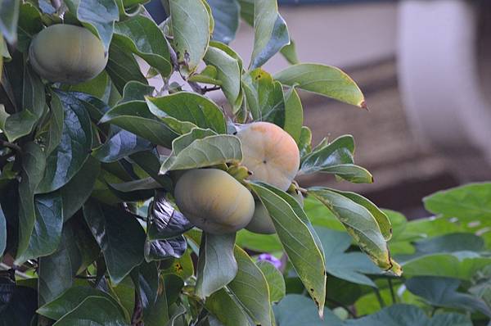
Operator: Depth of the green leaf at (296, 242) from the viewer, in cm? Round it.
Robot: Looks like 122cm.
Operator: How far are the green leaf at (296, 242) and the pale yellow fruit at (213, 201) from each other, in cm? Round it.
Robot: I get 9cm.
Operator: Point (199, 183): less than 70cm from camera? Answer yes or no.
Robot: no
